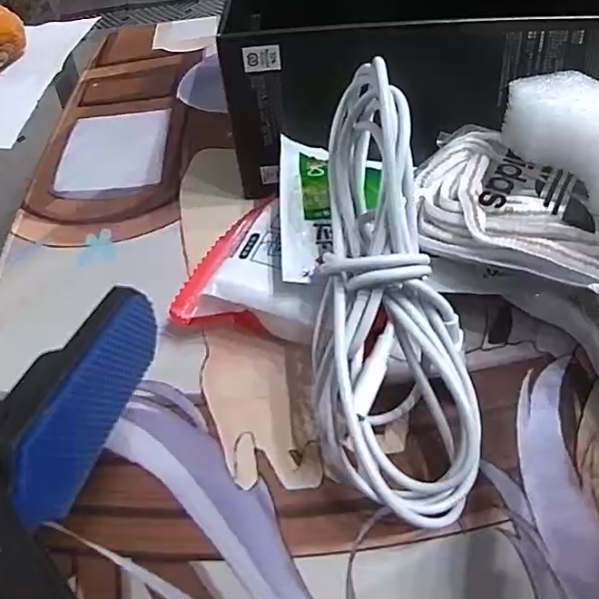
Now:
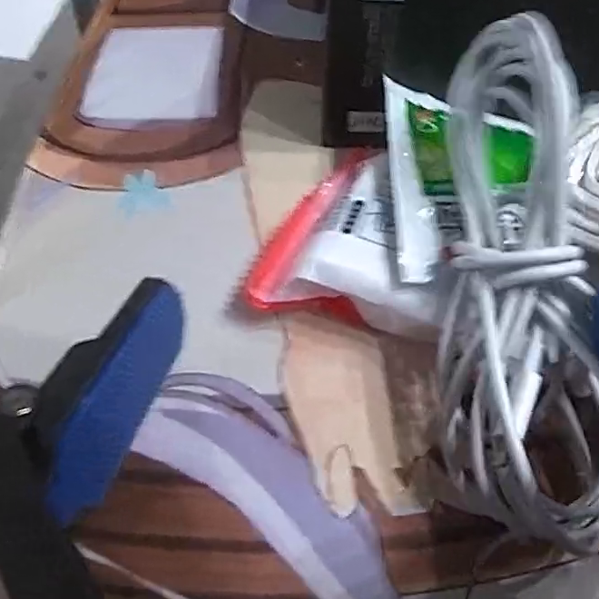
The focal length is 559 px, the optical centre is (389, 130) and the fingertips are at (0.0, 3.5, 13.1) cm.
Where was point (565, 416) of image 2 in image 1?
[430, 405]
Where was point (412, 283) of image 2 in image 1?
[288, 291]
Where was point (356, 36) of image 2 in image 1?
[249, 103]
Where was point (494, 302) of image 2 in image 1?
[346, 302]
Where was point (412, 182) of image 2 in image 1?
[296, 213]
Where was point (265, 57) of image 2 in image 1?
[202, 130]
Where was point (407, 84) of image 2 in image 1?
[298, 139]
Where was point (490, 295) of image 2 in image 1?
[343, 297]
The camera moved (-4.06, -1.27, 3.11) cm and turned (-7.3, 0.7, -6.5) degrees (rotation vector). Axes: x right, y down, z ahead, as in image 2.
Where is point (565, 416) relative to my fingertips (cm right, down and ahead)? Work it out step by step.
Same point in image 1: (430, 405)
Lens distortion: too large to triangulate
Depth: about 11.8 cm
Right of the camera: about 4.3 cm
Down from the camera: about 6.9 cm
From the fingertips = (right, down, depth) - fingertips = (4.3, 6.9, 11.8) - (0.0, 3.5, 13.1) = (4.3, 3.4, -1.3) cm
Between the fingers? no
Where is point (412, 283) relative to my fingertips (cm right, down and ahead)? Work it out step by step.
Same point in image 1: (288, 291)
Lens distortion: small
Corrected for the turn = (288, 291) rotated by (7.3, -0.7, 6.5) degrees = (271, 204)
Shift in x = 271 - 412 = -141 px
Pixels from centre = 271 - 389 = -118 px
Depth = (focal length * move right - pixels from centre * move ahead) / shift = (559 * (-4.06) - (-118) * 3.11) / (-141) = (-2269.54 - (-366.98)) / (-141) = -1902.56 / (-141) = 13.5 cm
Right of the camera = (x - centre x) * depth / focal length = (412 - 389) * 13.5 / 559 = 0.6 cm
Down from the camera = (y - centre y) * depth / focal length = (283 - 130) * 13.5 / 559 = 3.7 cm
From the fingertips = (right, down, depth) - fingertips = (0.6, 3.7, 13.5) - (0.0, 3.5, 13.1) = (0.6, 0.2, 0.4) cm
Between the fingers? yes
